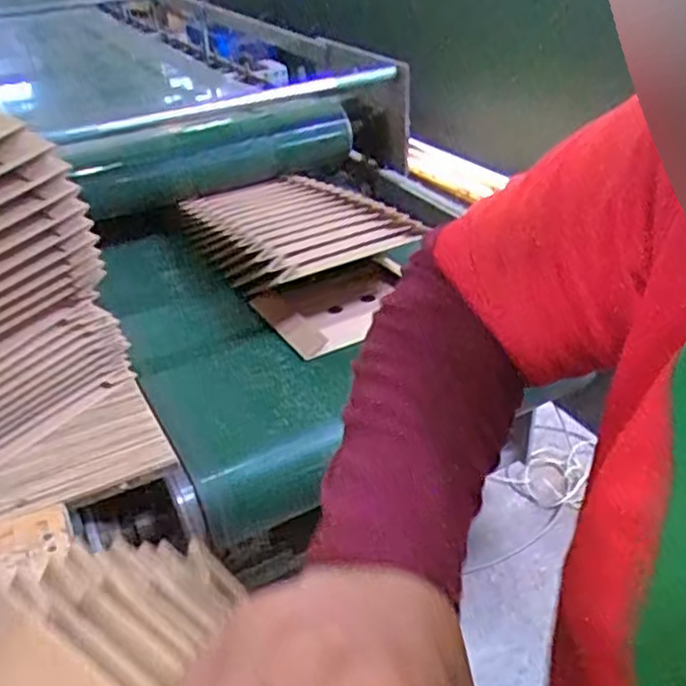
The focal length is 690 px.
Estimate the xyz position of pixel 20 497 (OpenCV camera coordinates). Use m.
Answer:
(-0.375, 0.180, 0.795)

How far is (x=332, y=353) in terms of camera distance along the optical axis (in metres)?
1.149

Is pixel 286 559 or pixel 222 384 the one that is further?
pixel 222 384

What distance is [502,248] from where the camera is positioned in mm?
332

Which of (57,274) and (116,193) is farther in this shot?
(116,193)

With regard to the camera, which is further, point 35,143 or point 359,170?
point 359,170

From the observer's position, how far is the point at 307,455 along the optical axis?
0.981 m

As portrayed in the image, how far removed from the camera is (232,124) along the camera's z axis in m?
1.599

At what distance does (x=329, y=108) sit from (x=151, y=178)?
1.606 feet

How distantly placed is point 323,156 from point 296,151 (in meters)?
0.089

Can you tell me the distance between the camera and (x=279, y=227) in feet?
4.535

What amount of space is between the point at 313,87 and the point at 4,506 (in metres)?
1.205

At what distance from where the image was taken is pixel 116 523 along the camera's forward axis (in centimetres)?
86.1

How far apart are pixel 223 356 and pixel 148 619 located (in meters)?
0.889

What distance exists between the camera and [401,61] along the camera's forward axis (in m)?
1.824

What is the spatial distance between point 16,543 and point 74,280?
1.089 ft

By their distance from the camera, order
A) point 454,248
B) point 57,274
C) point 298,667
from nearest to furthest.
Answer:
1. point 298,667
2. point 454,248
3. point 57,274

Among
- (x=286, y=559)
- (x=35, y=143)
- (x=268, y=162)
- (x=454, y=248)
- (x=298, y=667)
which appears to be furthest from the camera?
(x=268, y=162)

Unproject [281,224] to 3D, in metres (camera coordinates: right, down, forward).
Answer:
(-0.126, -0.241, 1.395)

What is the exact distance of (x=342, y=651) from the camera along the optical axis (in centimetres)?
21.3

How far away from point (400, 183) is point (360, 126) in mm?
299

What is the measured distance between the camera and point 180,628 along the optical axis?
27.4 cm

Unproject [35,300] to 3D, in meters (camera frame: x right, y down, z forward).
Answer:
(-0.379, -0.052, 0.844)
